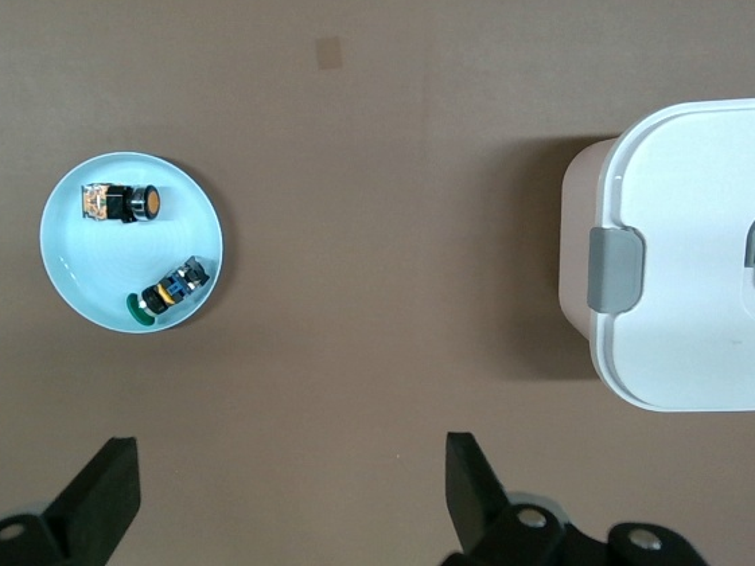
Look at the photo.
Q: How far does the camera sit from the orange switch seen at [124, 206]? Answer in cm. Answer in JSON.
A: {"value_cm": 50.4}
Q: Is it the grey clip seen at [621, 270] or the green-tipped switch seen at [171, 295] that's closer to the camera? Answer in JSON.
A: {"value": "grey clip"}
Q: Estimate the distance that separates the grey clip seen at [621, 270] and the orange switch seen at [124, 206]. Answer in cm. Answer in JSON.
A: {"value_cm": 43.4}
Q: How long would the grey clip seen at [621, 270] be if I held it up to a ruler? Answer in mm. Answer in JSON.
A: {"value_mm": 65}
